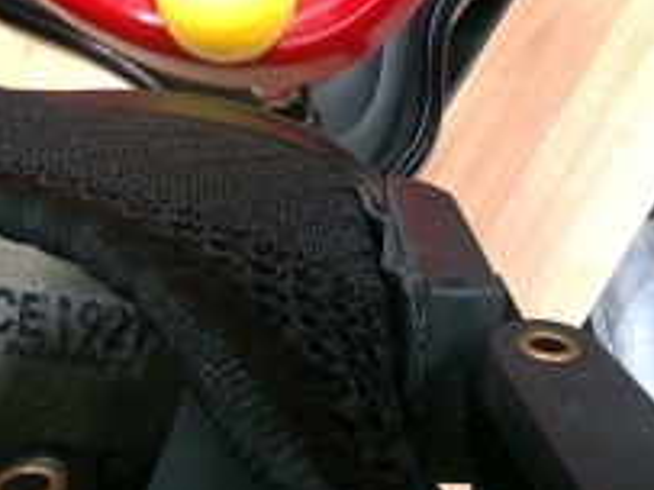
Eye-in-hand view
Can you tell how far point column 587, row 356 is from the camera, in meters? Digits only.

0.079

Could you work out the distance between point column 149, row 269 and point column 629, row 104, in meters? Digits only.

0.466

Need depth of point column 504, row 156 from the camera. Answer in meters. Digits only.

0.481

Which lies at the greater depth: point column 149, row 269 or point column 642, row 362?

point column 642, row 362

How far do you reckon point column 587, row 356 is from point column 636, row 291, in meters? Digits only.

0.483

